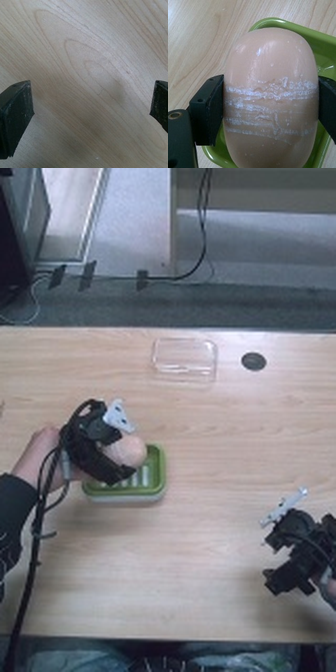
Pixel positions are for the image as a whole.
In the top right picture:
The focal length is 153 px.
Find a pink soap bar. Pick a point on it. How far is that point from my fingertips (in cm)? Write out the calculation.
Where the fingertips would meet: at (266, 94), depth ≈ 11.4 cm
Pink soap bar: at (271, 94), depth ≈ 7.2 cm
Forward = object depth - fingertip depth = 7.2 - 11.4 = -4.2 cm
Right of the fingertips ≈ -0.1 cm
Down from the fingertips ≈ -0.2 cm
Distance = √(forward² + right² + down²) = √((-4.2)² + (-0.1)² + (-0.2)²) = 4.2 cm
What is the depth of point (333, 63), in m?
0.138
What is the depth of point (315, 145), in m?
0.113
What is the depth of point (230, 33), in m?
0.171
